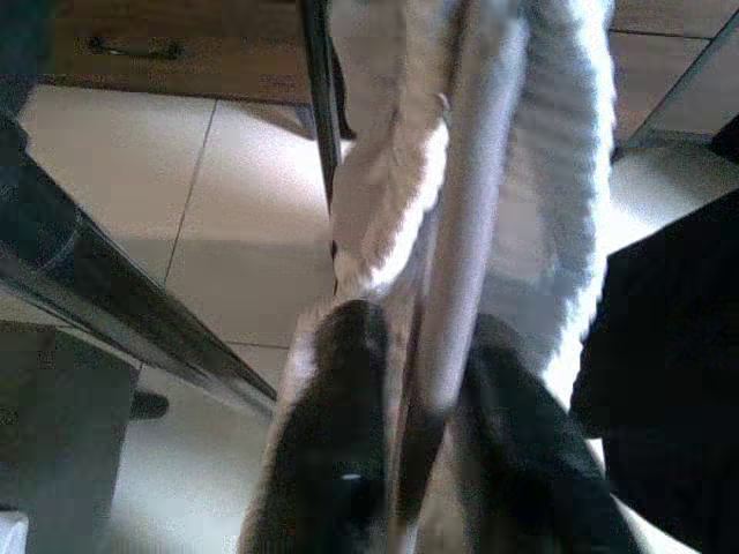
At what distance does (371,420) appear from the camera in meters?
0.062

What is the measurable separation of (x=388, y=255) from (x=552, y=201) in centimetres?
3.7

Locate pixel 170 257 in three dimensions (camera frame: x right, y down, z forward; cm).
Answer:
(-34.5, -3.0, 80.1)

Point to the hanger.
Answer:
(461, 231)

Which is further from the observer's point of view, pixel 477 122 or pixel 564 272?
pixel 564 272

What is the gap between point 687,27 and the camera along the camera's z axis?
58.7 cm

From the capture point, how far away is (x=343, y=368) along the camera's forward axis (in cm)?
6.7

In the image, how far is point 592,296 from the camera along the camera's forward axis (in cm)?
10.8

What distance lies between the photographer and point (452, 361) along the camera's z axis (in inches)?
2.72

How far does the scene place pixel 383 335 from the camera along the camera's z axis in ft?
0.242

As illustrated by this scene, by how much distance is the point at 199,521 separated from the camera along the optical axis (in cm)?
66.7

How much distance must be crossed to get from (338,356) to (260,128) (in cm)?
88.7

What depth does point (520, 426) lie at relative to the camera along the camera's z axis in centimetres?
6.3

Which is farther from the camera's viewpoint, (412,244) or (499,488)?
(412,244)

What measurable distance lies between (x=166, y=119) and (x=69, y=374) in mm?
589

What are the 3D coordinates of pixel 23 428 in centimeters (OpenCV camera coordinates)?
(-30.4, 13.3, 40.9)

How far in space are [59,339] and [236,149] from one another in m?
0.508

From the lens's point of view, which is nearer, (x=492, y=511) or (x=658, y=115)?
(x=492, y=511)
